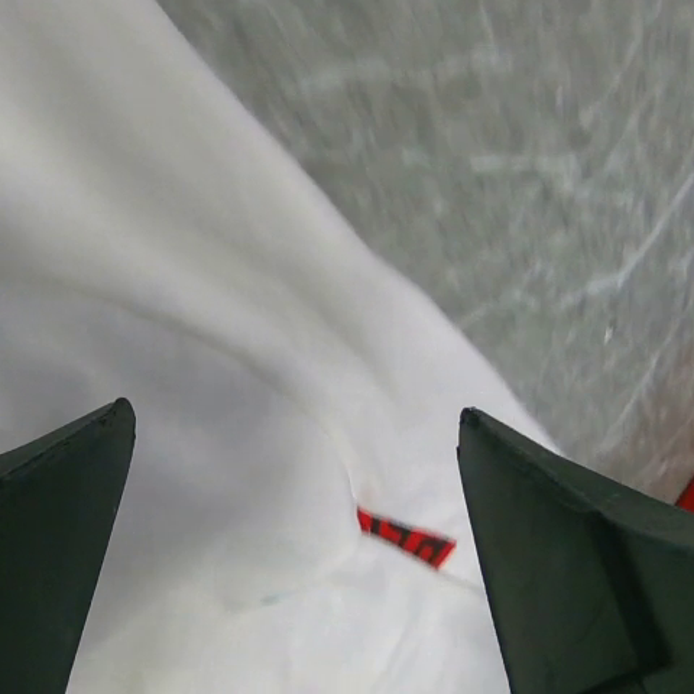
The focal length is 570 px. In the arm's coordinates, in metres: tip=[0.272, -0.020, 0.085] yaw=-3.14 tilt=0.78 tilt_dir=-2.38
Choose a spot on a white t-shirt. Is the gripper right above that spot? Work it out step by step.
White t-shirt: pixel (84, 234)
Spot straight below the gripper: (177, 333)
Gap right in the picture ≈ -0.028 m
Gap up in the picture ≈ 0.039 m
Picture right, in the arm's axes = (cos(yaw), sin(yaw)) = (cos(-3.14), sin(-3.14)) = (-1.000, -0.002)
Picture up, in the arm's axes = (-sin(yaw), cos(yaw)) = (0.002, -1.000)
Move = gap right × picture right + gap up × picture up = -0.028 × (-1.000, -0.002) + 0.039 × (0.002, -1.000) = (0.028, -0.039) m
Target = tip + move = (0.272, -0.020) + (0.028, -0.039) = (0.300, -0.059) m
Distance to move = √(0.028² + (-0.039)²) = 0.048 m
Lined up (within 0.02 m)? 0.048 ≥ 0.02, so no
